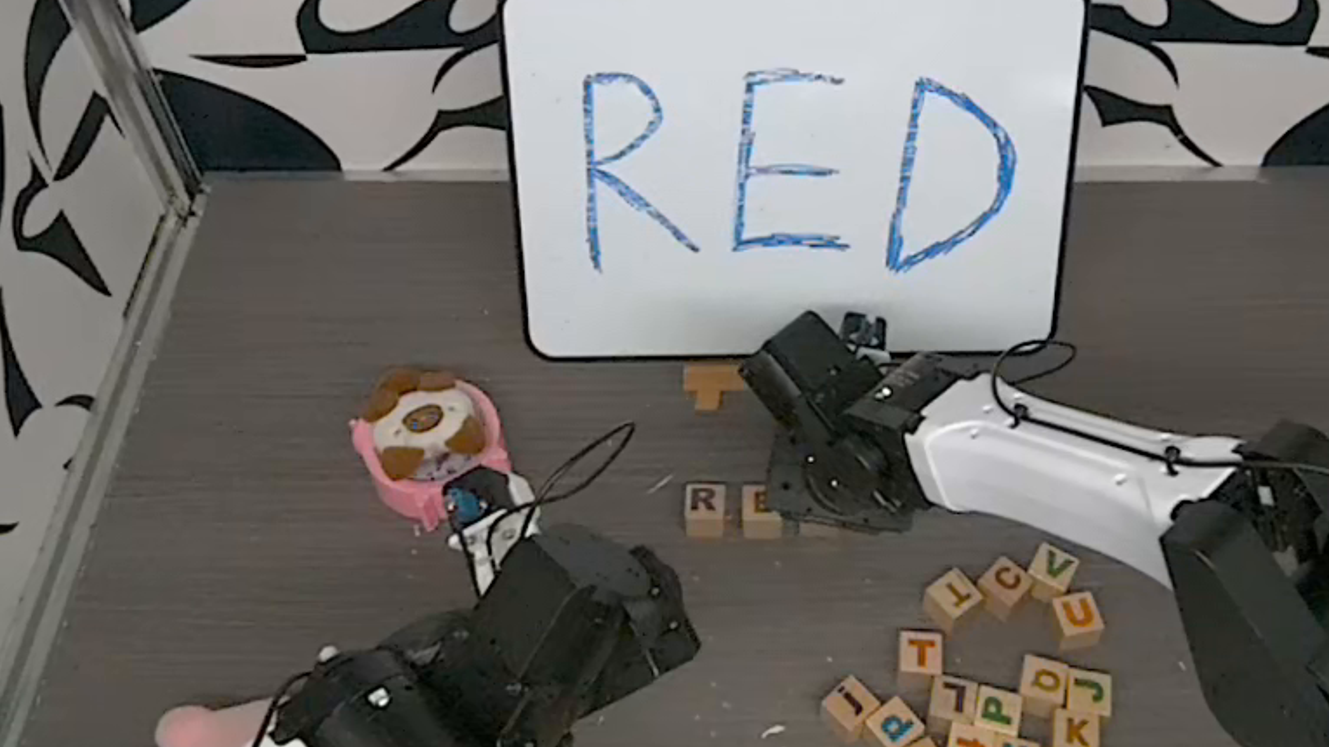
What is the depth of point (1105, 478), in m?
0.609
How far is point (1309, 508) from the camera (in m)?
0.564
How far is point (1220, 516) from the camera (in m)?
0.553
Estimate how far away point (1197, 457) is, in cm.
59.1
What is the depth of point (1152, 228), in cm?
123.9
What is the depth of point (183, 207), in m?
1.252
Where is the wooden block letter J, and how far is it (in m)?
(853, 702), 0.886 m
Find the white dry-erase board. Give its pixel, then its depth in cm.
(694, 171), 97.4 cm
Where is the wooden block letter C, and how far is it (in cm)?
(1006, 584), 93.8 cm
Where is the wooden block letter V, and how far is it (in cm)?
(1044, 582), 94.8 cm
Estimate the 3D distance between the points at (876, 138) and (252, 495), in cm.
54.8
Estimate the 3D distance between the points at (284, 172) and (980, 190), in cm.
67.8
